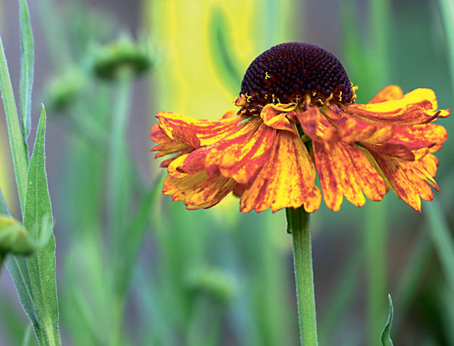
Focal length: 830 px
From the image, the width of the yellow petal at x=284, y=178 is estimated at 0.013m.
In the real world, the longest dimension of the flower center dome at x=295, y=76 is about 0.019m.
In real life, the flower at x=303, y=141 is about 0.049m long.
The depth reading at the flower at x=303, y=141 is 0.141m.
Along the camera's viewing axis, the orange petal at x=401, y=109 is 0.144m out.
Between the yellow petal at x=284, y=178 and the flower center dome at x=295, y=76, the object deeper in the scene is the flower center dome.
